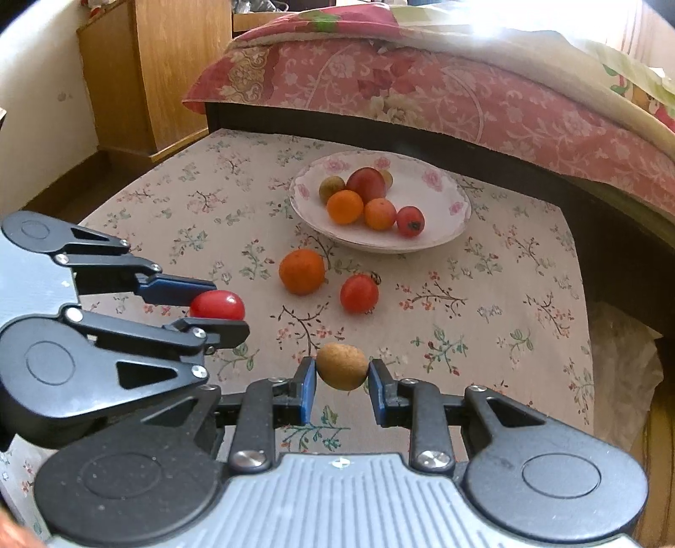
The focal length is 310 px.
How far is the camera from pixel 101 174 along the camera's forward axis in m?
0.908

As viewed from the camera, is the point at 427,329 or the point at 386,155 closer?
the point at 427,329

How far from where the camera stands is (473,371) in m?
0.208

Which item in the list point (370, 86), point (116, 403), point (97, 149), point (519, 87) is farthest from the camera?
point (97, 149)

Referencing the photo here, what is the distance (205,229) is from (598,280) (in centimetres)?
55.2

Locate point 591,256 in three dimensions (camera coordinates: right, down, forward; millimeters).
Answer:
(372, -55, 354)

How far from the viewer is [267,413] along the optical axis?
0.251ft

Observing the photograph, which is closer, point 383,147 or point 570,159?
point 570,159

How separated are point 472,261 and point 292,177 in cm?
23.8

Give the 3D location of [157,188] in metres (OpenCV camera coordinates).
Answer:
(-0.245, -0.141, 0.355)

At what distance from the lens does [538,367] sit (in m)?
0.207

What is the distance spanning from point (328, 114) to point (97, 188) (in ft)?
3.386

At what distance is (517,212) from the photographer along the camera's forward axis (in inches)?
13.52

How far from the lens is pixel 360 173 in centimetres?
30.0

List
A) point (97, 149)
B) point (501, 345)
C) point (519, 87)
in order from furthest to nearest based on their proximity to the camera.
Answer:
point (97, 149), point (519, 87), point (501, 345)

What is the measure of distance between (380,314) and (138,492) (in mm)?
214

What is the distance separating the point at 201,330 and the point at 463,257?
0.240 m

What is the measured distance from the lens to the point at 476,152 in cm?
35.4

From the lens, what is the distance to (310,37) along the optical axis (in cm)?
34.7

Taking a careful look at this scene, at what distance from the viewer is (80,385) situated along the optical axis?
0.233ft

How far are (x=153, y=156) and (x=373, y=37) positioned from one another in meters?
0.707

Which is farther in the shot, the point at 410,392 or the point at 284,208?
the point at 284,208

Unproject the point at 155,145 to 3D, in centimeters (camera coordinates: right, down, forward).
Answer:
(-52.8, -42.2, 71.5)
